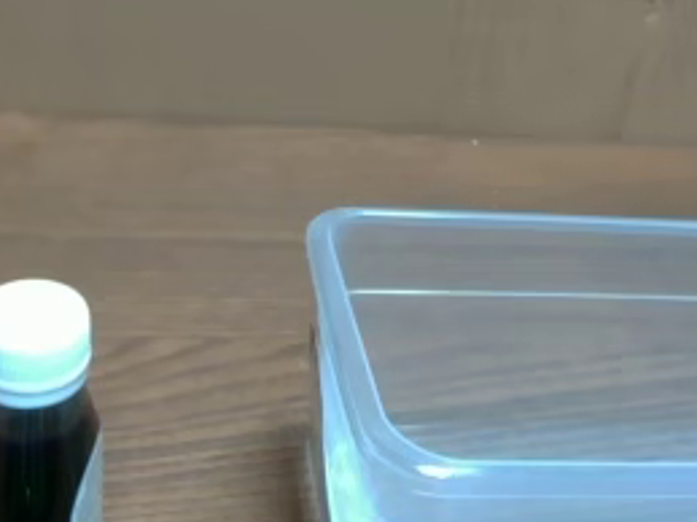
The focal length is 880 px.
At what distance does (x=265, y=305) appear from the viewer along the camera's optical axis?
1.422 ft

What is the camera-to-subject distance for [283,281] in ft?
1.49

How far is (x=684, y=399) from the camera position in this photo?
1.349 feet

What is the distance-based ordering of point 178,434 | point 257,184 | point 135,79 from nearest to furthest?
1. point 178,434
2. point 257,184
3. point 135,79

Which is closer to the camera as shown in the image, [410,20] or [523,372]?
[523,372]

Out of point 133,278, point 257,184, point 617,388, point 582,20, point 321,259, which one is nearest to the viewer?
point 321,259

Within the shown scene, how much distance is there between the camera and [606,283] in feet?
1.16

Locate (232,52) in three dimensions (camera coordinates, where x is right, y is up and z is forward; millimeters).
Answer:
(-81, 146, 602)

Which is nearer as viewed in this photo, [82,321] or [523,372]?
[82,321]

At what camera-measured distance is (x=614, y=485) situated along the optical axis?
22.6 cm

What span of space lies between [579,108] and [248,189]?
287 mm

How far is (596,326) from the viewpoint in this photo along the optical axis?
367 millimetres

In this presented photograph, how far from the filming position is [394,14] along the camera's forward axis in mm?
613

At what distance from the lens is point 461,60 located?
2.103 feet

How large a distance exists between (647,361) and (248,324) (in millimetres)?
178

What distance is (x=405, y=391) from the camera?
37.2 centimetres

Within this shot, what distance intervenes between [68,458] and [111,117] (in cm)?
41.4

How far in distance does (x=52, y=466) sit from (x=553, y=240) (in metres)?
0.20

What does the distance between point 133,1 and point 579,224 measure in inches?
14.40

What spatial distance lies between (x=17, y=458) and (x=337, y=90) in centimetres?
45.5

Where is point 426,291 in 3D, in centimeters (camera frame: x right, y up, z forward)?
(2.9, -1.2, 34.0)

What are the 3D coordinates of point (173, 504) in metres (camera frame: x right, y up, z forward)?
(-0.064, -0.088, 0.317)

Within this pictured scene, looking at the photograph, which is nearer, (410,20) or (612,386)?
(612,386)
